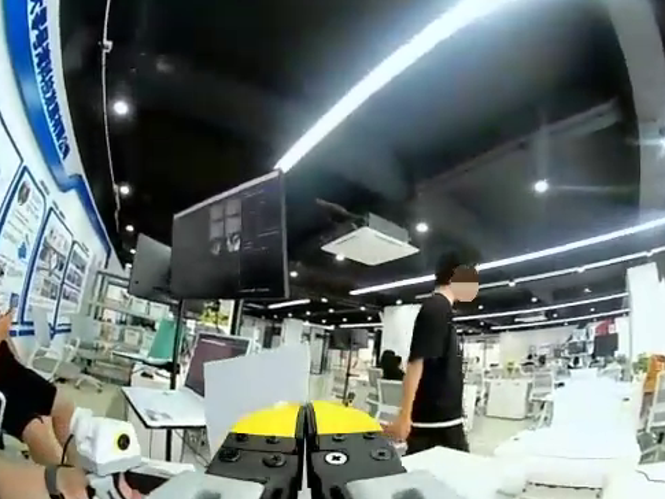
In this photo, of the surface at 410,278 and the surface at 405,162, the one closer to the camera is the surface at 405,162.
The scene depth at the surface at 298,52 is 1.73 metres.
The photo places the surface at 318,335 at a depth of 5.53 metres.
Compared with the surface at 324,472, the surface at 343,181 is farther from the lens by 2.99 metres.
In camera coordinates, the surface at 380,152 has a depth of 2.62 metres.
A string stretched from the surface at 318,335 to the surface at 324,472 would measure 5.71 metres.
